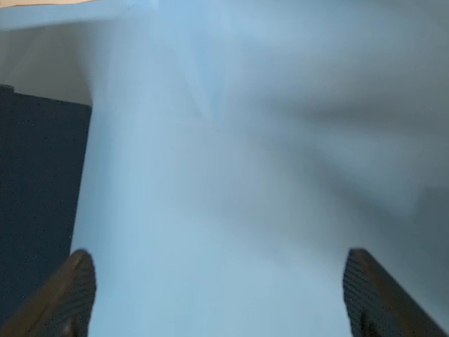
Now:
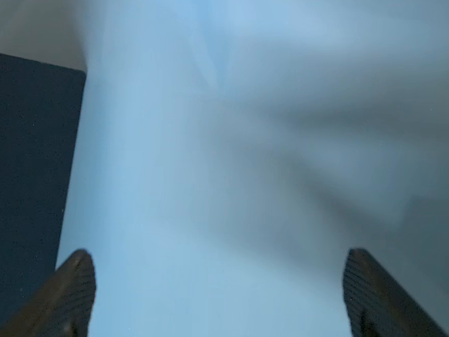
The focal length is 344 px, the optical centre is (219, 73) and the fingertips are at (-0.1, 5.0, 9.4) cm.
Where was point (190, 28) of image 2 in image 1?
[188, 66]
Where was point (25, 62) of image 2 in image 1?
[38, 100]
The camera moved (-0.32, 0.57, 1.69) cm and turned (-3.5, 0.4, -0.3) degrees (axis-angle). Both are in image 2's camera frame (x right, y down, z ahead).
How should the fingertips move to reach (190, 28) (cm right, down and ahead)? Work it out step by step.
Same point in image 1: (188, 66)
Lens distortion: small, but non-square pixels can throw off triangulation
Depth ≈ 16.2 cm
Right of the camera = (x - centre x) · depth / focal length = (190 - 219) · 16.2 / 344 = -1.4 cm
Down from the camera = (y - centre y) · depth / focal length = (28 - 73) · 16.2 / 344 = -2.1 cm
From the fingertips = (right, down, depth) - fingertips = (-1.4, -2.1, 16.2) - (-0.1, 5.0, 9.4) = (-1.3, -7.1, 6.8) cm
Between the fingers? no
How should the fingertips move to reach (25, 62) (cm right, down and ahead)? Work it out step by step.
Same point in image 1: (38, 100)
Lens distortion: small, but non-square pixels can throw off triangulation
Depth ≈ 16.1 cm
Right of the camera = (x - centre x) · depth / focal length = (25 - 219) · 16.1 / 344 = -9.1 cm
Down from the camera = (y - centre y) · depth / focal length = (62 - 73) · 16.1 / 344 = -0.5 cm
From the fingertips = (right, down, depth) - fingertips = (-9.1, -0.5, 16.1) - (-0.1, 5.0, 9.4) = (-9.0, -5.5, 6.7) cm
Between the fingers? no
